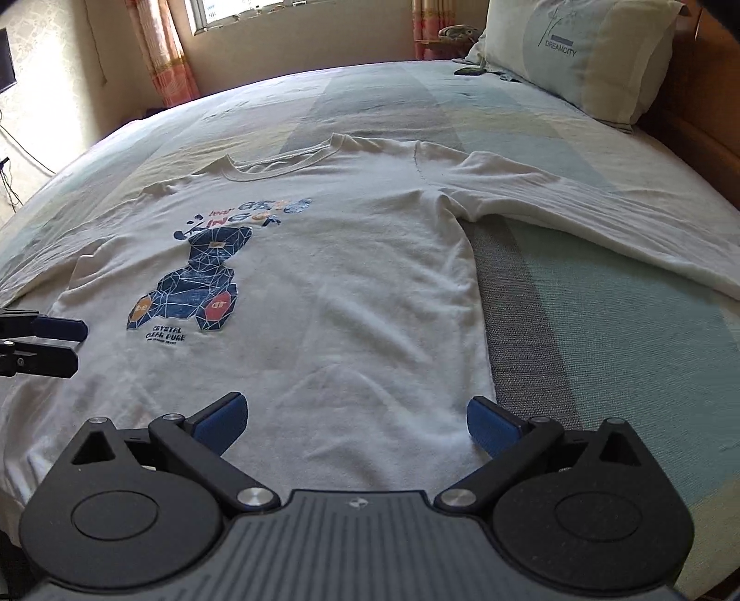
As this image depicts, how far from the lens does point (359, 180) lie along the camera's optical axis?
1.055ft

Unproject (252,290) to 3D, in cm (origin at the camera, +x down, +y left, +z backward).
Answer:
(-2.0, 7.4, -23.4)

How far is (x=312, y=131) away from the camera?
0.46 meters

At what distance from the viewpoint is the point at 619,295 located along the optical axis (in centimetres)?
19.1

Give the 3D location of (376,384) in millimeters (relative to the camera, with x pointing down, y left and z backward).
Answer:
(34, -10, -174)

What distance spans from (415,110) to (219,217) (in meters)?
0.38

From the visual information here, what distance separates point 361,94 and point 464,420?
70.5 centimetres

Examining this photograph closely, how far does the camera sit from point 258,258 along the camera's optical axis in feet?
0.84

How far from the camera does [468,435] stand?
0.15 metres

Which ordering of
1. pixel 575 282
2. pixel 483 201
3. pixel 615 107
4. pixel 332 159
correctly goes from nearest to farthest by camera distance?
pixel 575 282 → pixel 483 201 → pixel 332 159 → pixel 615 107

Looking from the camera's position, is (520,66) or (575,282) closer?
(575,282)

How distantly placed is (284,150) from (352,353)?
35.5 cm

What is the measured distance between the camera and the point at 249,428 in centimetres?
16.6

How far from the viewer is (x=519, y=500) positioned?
0.05 meters

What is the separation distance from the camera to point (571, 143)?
1.250ft

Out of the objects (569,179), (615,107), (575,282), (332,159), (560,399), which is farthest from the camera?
(615,107)

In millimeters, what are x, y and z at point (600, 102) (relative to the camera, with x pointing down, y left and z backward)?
(-418, -470, -445)

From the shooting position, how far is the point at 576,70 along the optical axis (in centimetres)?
45.3

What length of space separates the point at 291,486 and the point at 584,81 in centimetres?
78.7

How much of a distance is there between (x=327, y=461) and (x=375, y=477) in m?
0.02

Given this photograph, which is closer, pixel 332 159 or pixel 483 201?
pixel 483 201

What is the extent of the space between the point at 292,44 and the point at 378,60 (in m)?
0.61

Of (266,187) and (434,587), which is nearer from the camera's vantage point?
(434,587)
